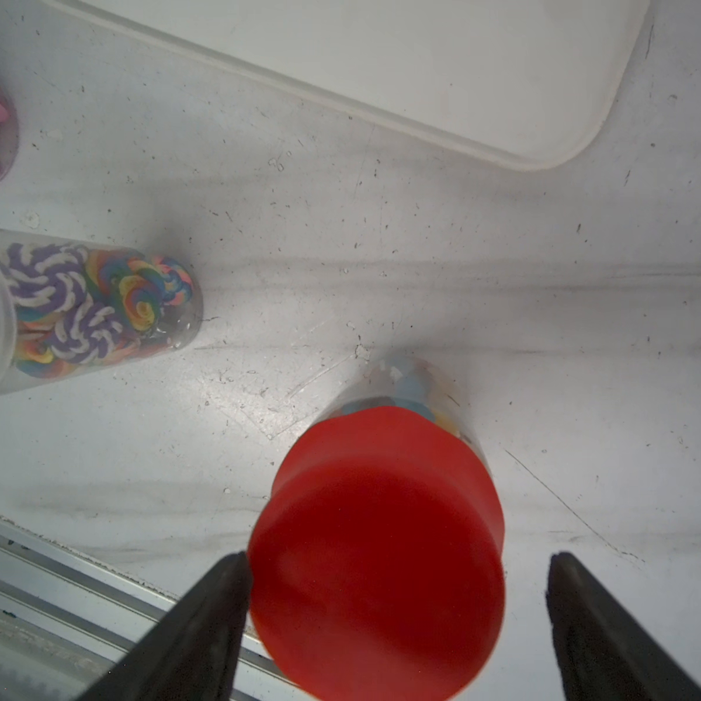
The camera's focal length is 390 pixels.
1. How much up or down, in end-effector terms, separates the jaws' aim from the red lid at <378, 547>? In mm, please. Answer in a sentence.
Viewed through the wrist-mounted camera, the red lid at <378, 547> is displaced vertically from the gripper's boresight by 17 millimeters up.
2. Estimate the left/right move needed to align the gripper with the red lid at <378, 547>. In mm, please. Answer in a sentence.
Measured left/right from the fingertips, the red lid at <378, 547> sits 5 millimeters to the left.
